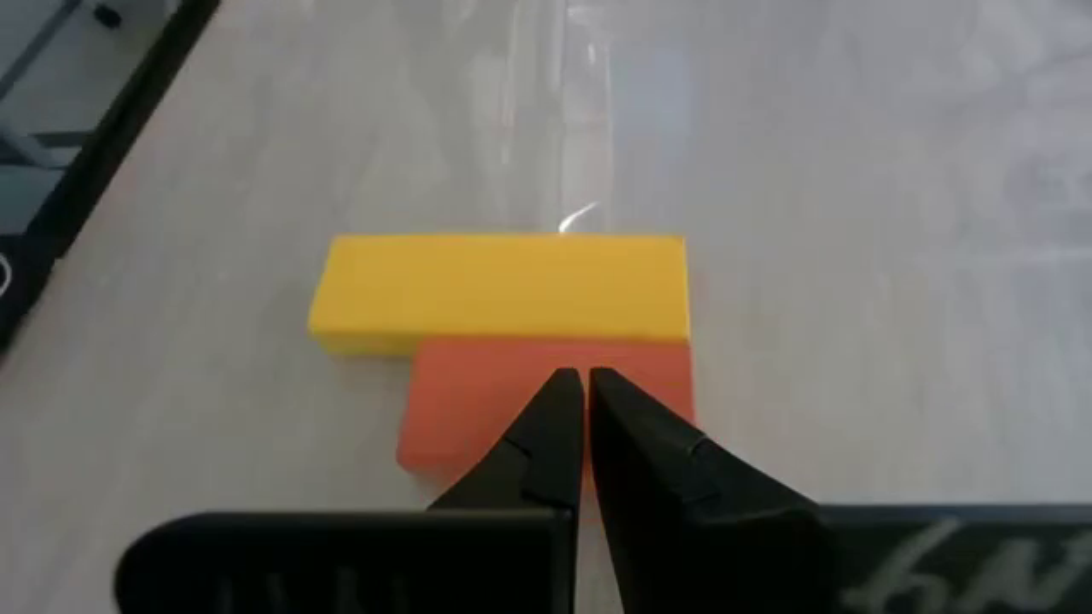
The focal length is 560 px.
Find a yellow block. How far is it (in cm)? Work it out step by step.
Location: (412, 287)
Endpoints: (316, 295), (686, 291)
Apparent span = sqrt((686 - 316)**2 + (295 - 291)**2) = 370 px
Actual span ~ 8.7 cm
Depth = focal length * actual span / apparent span = 560 * 8.7 / 370 = 13.2 cm
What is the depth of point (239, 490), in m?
0.12
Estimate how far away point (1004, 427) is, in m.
0.12
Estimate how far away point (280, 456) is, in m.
0.13
